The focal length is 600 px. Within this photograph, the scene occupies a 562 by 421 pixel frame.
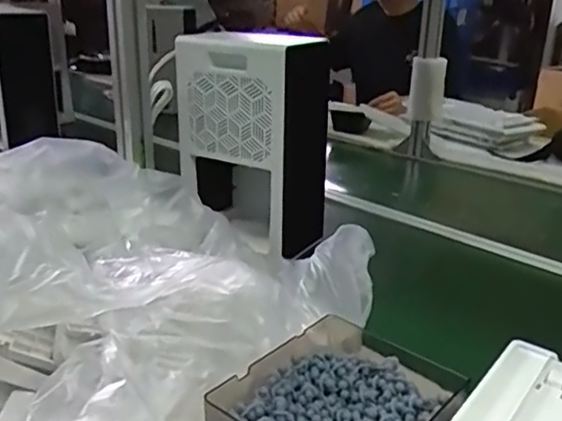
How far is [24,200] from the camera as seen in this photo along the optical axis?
31.38 inches

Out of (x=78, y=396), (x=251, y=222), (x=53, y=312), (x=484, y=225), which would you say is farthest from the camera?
(x=484, y=225)

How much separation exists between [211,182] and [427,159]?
79.0 cm

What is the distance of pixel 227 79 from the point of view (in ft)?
3.12

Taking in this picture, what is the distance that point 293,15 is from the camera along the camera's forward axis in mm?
2545

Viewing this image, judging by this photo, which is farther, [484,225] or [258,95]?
[484,225]

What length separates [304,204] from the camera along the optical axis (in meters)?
1.00

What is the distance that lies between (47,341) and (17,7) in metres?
1.21

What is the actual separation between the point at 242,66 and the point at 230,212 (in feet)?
0.97

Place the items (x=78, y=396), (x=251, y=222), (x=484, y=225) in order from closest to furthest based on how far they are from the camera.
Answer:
1. (x=78, y=396)
2. (x=251, y=222)
3. (x=484, y=225)

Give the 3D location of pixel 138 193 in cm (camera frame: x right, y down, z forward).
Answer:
(-20.7, -2.4, 87.3)

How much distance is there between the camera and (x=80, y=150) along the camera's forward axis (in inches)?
32.74

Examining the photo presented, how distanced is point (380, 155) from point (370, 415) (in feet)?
4.44

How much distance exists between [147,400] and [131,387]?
0.054 ft

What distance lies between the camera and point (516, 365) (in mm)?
480

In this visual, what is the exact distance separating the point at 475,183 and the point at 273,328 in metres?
1.31

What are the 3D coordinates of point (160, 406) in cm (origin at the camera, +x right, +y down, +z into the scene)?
(-9.1, 14.9, 45.6)

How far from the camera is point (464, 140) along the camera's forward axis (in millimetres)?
1716

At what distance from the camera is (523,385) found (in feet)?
1.51

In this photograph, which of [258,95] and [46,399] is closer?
[46,399]

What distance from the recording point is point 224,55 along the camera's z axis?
945 mm

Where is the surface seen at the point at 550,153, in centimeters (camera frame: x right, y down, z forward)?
(74.0, -15.5, 163.8)

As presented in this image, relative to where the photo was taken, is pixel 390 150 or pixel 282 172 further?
pixel 390 150
